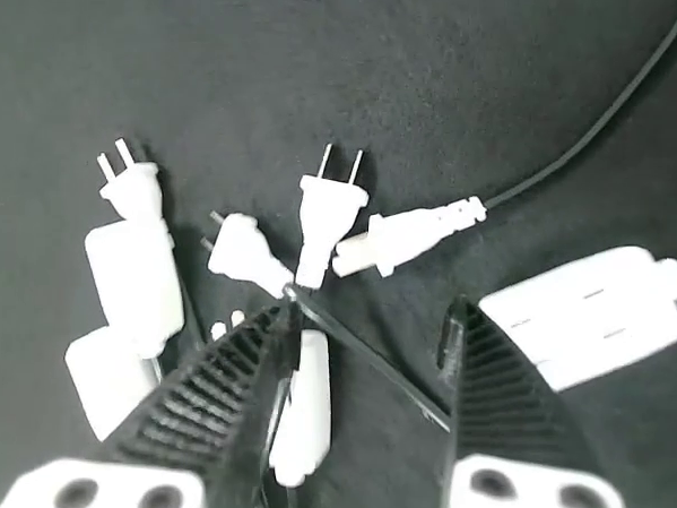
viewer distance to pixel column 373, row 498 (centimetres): 20.1
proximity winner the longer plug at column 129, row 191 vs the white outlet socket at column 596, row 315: white outlet socket
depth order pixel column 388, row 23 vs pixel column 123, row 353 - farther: pixel column 123, row 353
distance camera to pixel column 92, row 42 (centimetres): 22.7
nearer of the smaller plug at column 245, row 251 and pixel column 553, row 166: pixel column 553, row 166
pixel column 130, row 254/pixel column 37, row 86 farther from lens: pixel column 37, row 86
